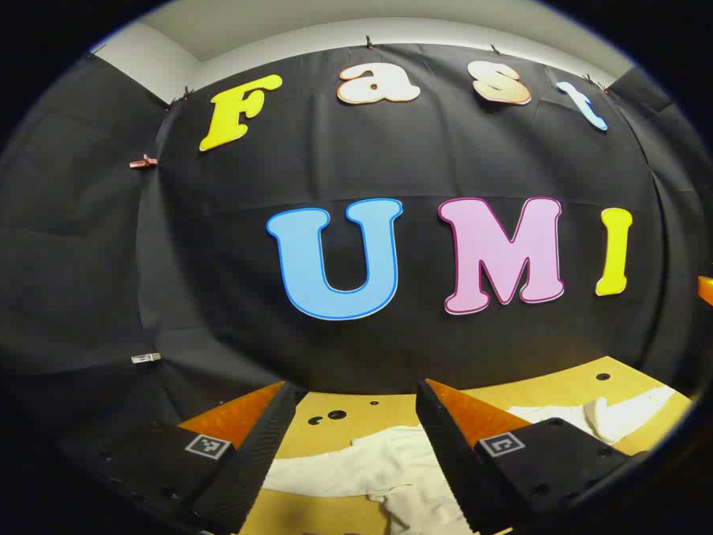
[INFO] camera-to-black cloth wall at pixel (401, 163) distance: 0.59 m
[INFO] lens-to-point (217, 224) distance: 0.63 m
[INFO] depth at point (498, 219): 0.56 m
[INFO] distance from camera to point (384, 105): 0.58 m
